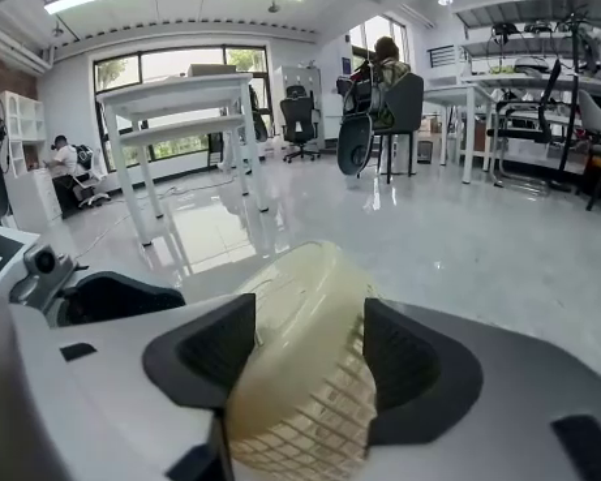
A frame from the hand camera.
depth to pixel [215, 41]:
2.57 m.
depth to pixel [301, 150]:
3.20 m.
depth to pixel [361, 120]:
1.19 m.
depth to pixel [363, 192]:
1.33 m.
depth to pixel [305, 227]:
0.95 m.
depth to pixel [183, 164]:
3.31 m.
